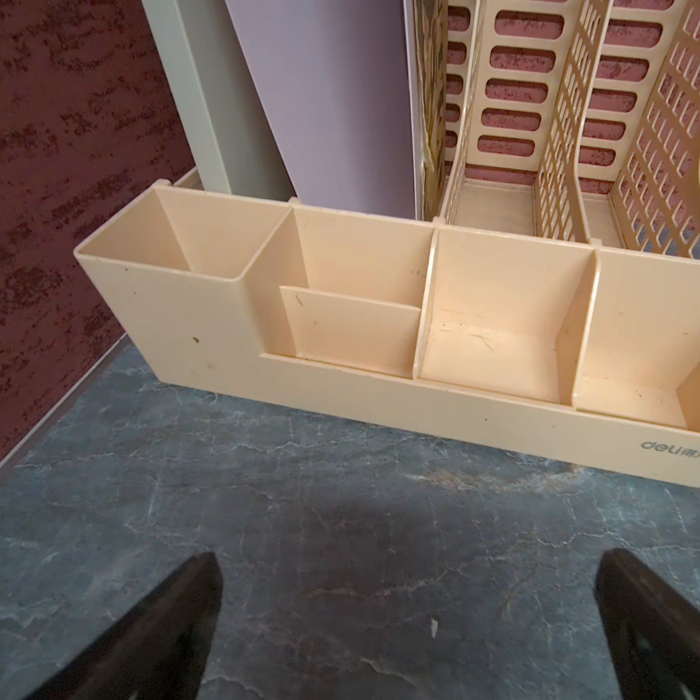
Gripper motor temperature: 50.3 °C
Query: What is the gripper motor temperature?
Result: 50.3 °C
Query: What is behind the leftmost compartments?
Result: Upright flat items, one pale grey-green and one lavender, like folders or books.
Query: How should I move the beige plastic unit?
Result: Grip it firmly by its sturdy outer walls and keep it level so the items standing in it don't tip out.
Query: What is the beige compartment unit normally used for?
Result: Holding stationery and files
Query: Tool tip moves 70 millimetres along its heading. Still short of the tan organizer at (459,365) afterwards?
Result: yes
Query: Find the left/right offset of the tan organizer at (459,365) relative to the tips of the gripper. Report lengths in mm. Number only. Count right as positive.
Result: 29
